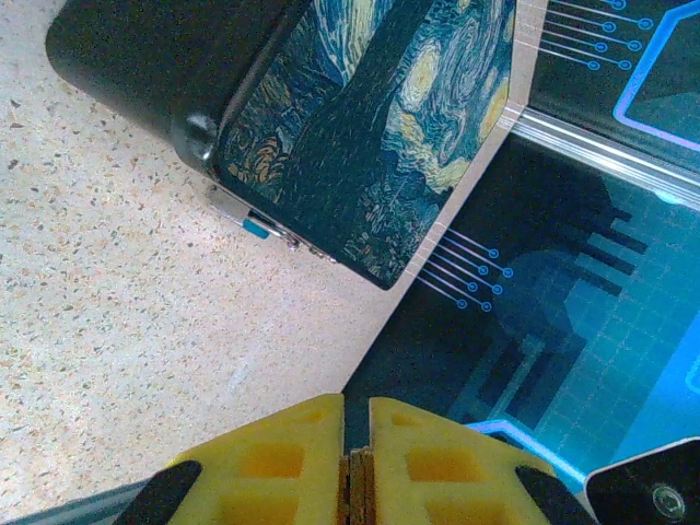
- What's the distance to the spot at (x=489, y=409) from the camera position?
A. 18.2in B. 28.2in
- B
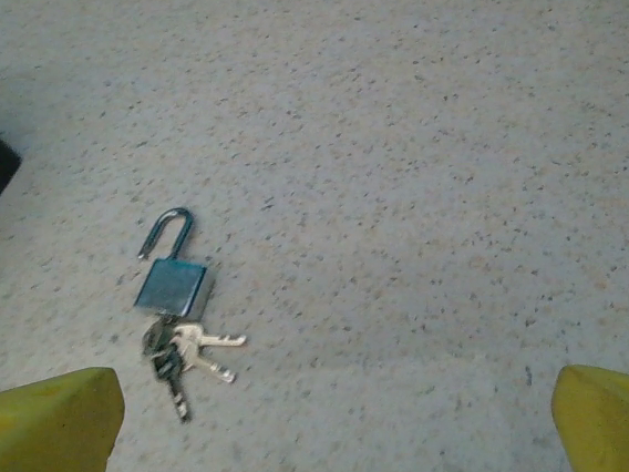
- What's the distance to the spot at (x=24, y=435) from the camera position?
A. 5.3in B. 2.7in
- B
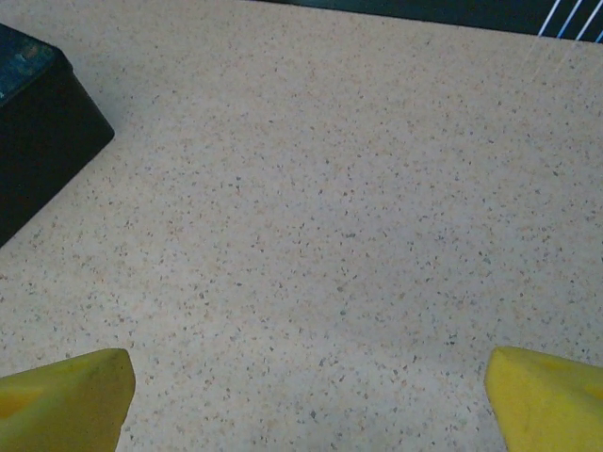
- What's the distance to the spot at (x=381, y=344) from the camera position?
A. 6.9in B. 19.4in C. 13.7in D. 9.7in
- D
